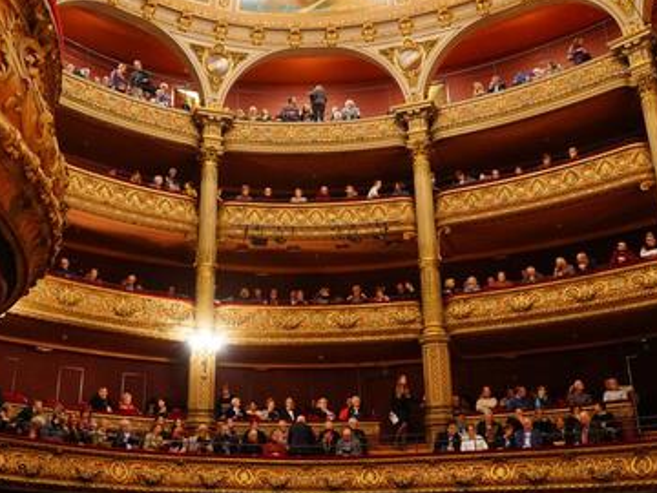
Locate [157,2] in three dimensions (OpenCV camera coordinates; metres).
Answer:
(-4.34, -6.19, 19.93)

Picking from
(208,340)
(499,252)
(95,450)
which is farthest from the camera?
(499,252)

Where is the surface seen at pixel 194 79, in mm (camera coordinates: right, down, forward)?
(-3465, -4308, 20282)

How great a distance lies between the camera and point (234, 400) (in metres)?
16.8

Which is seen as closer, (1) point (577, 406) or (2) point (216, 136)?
(1) point (577, 406)

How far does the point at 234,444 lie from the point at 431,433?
418 cm

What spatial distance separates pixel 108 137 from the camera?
19.4m

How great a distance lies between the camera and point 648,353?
18190 millimetres

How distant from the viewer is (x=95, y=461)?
1324cm

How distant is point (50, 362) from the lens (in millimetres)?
18504

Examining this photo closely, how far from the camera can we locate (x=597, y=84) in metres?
17.8

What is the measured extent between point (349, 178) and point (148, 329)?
7175 mm

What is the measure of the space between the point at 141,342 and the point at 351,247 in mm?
5526

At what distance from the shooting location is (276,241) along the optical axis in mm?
19099

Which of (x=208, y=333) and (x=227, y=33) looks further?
(x=227, y=33)

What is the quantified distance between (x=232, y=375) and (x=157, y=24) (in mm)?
9122

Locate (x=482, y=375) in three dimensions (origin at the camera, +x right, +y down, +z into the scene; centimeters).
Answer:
(377, 316, 1976)

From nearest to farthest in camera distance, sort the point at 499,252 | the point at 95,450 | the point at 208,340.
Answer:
the point at 95,450
the point at 208,340
the point at 499,252

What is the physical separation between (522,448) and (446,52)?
35.0 ft

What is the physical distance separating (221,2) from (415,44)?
17.3 ft

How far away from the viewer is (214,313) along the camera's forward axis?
17851mm

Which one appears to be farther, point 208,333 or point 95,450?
point 208,333

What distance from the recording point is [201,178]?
19.3 metres
